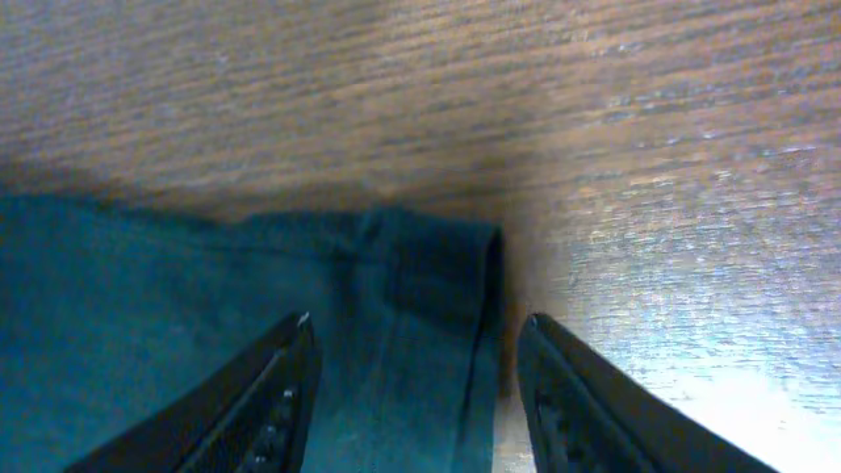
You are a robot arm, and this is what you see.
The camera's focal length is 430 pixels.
Q: Along the gripper's pointing direction, would the cloth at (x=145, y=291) lie beyond a 7.8 cm advance?
A: no
Q: need to line up on the cloth, how much each way
Give it in cm. Reply in plain English.
A: 7.8 cm left and 0.6 cm up to line up with the cloth.
